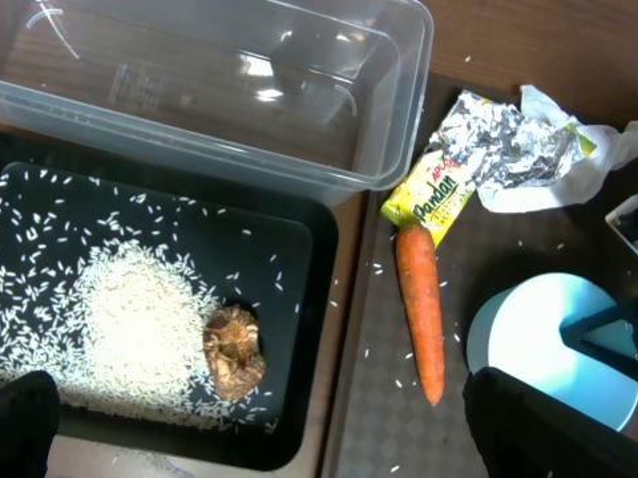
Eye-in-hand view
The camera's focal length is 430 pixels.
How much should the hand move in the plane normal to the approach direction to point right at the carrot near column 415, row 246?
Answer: right: 4.5 in / down: 2.9 in
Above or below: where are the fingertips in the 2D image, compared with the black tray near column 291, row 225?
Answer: below
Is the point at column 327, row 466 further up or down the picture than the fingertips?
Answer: down
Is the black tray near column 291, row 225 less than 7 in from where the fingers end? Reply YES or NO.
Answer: NO
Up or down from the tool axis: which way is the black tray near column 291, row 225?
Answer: down
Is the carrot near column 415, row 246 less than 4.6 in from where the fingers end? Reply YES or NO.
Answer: NO
